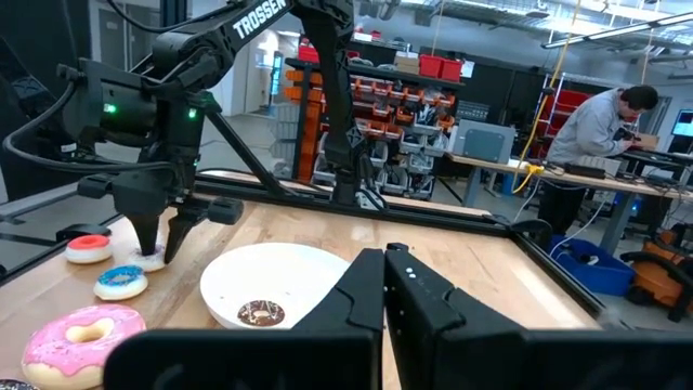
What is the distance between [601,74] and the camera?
457.7cm

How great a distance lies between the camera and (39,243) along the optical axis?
1.991m

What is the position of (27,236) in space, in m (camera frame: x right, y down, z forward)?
(-1.911, 0.235, 2.069)

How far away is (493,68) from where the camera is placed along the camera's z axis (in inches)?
158.27

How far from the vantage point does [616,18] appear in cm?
425.6

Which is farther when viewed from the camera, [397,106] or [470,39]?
[470,39]

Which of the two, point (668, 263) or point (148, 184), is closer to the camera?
point (148, 184)

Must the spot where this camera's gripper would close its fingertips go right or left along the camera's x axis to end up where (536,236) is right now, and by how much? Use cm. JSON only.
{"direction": "right", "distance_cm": 38.1}

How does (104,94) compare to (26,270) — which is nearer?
(104,94)

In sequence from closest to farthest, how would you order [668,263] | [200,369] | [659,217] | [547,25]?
1. [200,369]
2. [668,263]
3. [659,217]
4. [547,25]

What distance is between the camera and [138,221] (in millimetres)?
408

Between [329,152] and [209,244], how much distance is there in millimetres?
291

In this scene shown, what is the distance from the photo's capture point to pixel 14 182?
7.792 feet

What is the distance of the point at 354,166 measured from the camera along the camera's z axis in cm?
70.3

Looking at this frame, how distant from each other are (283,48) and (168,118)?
4.627 meters

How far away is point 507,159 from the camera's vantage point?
7.284 ft

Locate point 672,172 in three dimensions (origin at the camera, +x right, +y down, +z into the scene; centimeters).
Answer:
(256.8, -19.3, 276.5)

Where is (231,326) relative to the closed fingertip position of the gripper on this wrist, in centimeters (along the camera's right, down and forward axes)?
(-12.4, 10.6, 22.7)

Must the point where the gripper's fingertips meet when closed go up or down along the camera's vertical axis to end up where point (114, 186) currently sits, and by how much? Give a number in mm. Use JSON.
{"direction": "up", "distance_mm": 29}

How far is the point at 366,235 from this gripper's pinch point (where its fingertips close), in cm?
53.5

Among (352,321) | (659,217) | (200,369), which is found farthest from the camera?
(659,217)

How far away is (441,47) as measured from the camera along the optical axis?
461.7 centimetres

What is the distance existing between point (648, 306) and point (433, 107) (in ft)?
6.241

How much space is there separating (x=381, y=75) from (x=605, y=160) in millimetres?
1639

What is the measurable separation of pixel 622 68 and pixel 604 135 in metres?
3.197

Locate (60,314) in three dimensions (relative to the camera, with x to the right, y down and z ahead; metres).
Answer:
(-0.281, 0.114, 0.339)

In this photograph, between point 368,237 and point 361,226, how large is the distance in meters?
0.050
